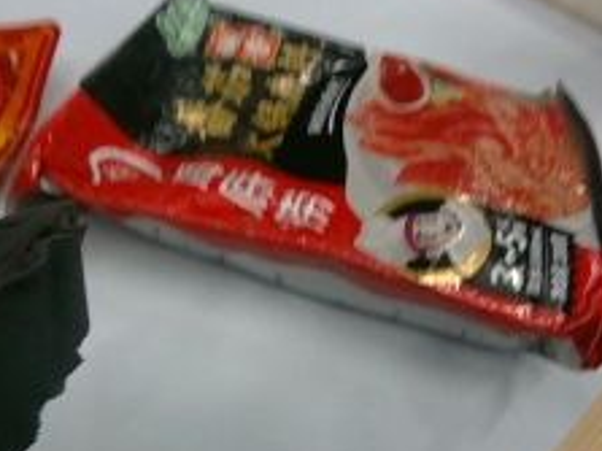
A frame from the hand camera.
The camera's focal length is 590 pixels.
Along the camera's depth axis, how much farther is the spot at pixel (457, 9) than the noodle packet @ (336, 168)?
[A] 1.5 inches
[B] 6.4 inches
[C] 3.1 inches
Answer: B
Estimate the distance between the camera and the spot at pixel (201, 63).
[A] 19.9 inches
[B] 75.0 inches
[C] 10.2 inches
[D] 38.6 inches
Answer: C
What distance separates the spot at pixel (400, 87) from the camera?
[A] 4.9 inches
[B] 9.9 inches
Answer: B
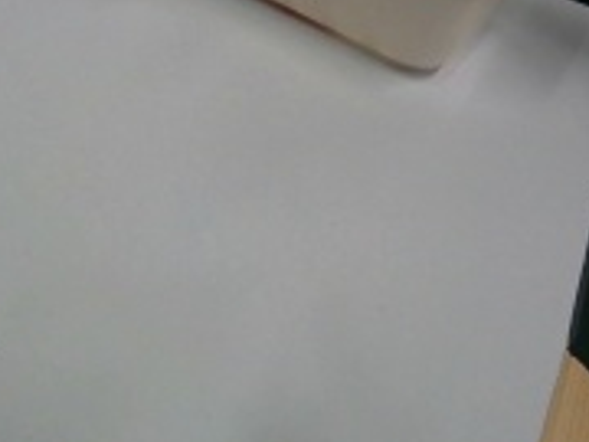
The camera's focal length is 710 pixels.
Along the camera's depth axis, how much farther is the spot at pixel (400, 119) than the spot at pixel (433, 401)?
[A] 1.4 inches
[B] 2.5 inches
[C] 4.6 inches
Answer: C
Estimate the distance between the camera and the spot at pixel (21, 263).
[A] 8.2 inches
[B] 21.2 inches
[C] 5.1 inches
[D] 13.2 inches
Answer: A
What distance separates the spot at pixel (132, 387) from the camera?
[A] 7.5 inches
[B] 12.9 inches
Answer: A
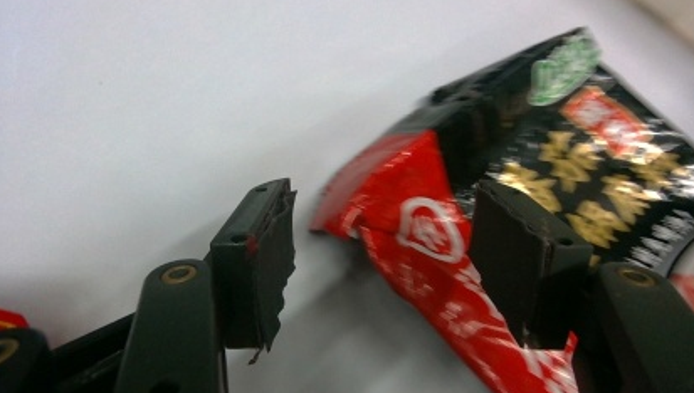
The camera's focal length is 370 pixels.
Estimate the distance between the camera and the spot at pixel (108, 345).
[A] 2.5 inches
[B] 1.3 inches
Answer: A
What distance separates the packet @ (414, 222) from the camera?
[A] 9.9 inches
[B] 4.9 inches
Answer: B
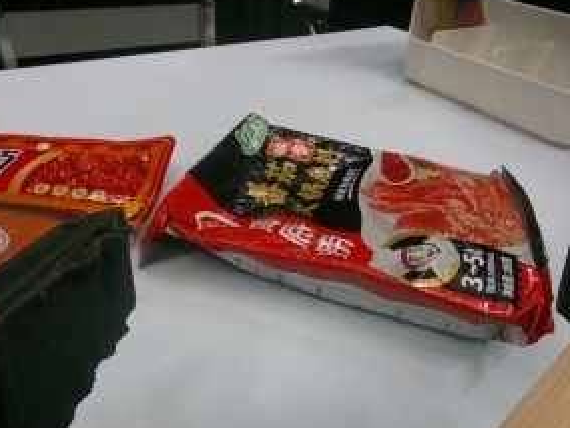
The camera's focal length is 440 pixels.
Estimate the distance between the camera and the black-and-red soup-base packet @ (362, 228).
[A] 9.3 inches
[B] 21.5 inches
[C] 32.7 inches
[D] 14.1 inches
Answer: A
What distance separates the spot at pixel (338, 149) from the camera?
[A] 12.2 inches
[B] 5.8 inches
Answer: A
